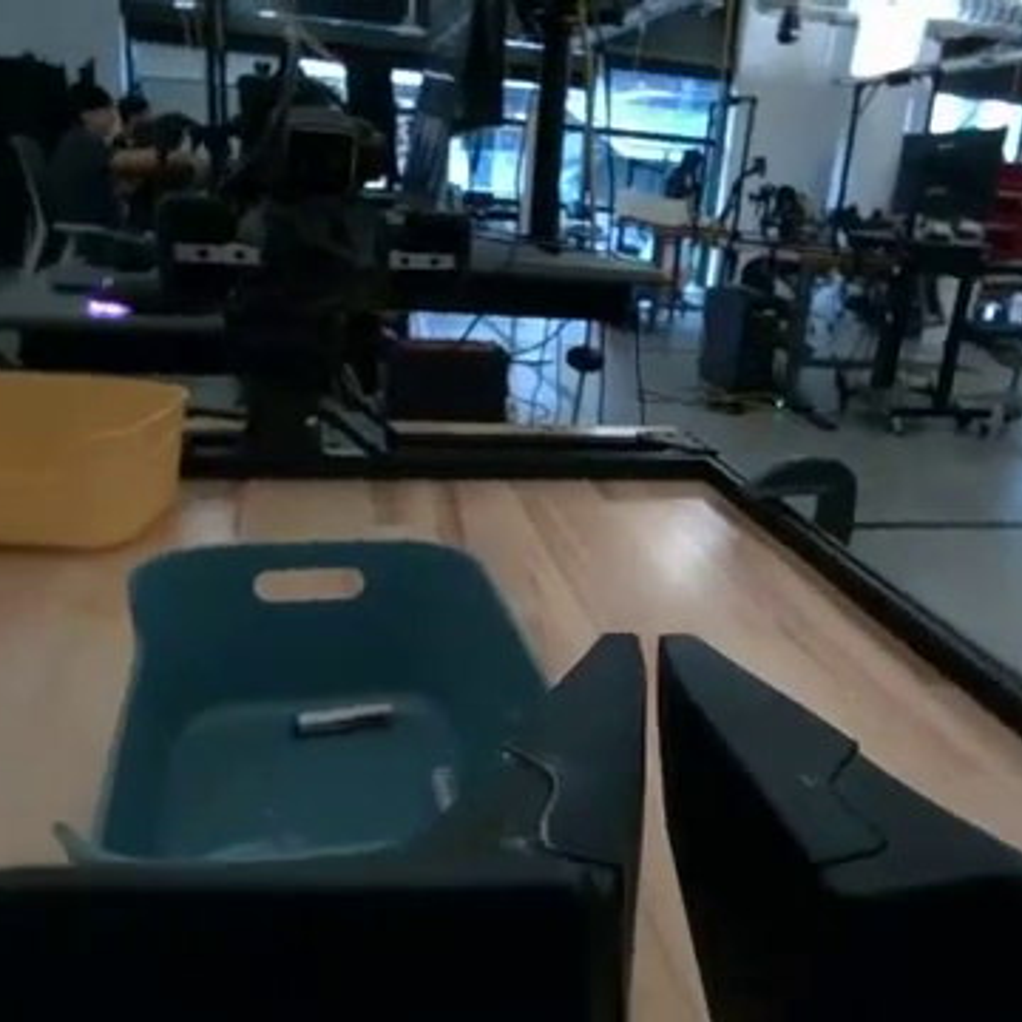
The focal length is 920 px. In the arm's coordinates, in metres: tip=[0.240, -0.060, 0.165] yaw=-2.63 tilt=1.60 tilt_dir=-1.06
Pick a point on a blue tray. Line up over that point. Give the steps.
Blue tray: at (234, 790)
Spot straight below the gripper: below the image
Gap right in the image: about -0.126 m
Gap up in the image: about 0.210 m
Image right, in the arm's axes = (cos(yaw), sin(yaw)) = (cos(-2.63), sin(-2.63)) = (-0.872, -0.490)
Image up, in the arm's axes = (-sin(yaw), cos(yaw)) = (0.490, -0.872)
Move = gap right * image right + gap up * image up = -0.126 * (-0.872, -0.490) + 0.210 * (0.490, -0.872) = (0.213, -0.121) m
Goal = tip + move = (0.240, -0.060) + (0.213, -0.121) = (0.453, -0.181) m
Length of the move = sqrt(0.213^2 + (-0.121)^2) = 0.245 m
Lined up to begin with (within 0.02 m)? 0.245 >= 0.02, so no
